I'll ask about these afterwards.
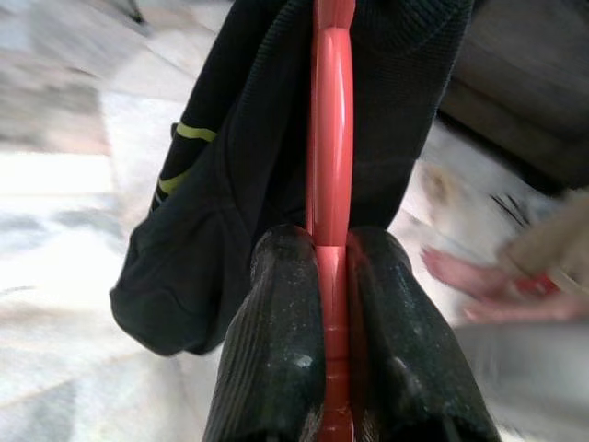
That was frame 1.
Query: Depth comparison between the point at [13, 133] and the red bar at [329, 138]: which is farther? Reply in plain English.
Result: The point at [13, 133].
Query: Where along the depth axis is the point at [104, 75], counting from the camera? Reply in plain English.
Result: Estimated at 973 millimetres.
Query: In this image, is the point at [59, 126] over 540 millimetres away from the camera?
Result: yes
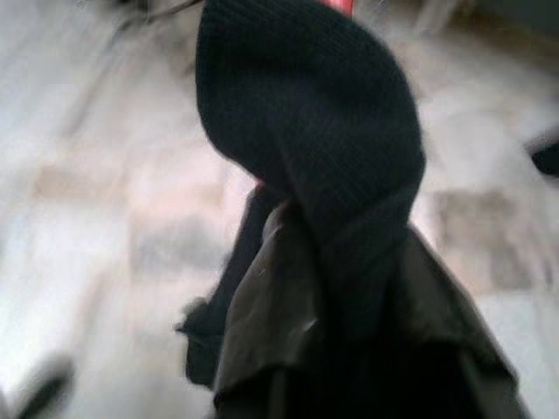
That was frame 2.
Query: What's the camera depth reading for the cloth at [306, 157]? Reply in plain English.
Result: About 62 millimetres.
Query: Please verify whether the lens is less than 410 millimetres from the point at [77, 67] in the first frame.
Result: no
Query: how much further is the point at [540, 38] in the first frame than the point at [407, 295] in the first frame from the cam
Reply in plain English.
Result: The point at [540, 38] in the first frame sits 903 millimetres further back.
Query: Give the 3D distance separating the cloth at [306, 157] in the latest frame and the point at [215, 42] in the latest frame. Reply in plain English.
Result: Close to 28 millimetres.
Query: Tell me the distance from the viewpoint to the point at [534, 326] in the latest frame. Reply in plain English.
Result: The camera is 823 millimetres from the point at [534, 326] in the latest frame.
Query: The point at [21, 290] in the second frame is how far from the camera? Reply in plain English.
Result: Approximately 755 millimetres.
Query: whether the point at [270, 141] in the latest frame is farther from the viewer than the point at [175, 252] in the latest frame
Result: no
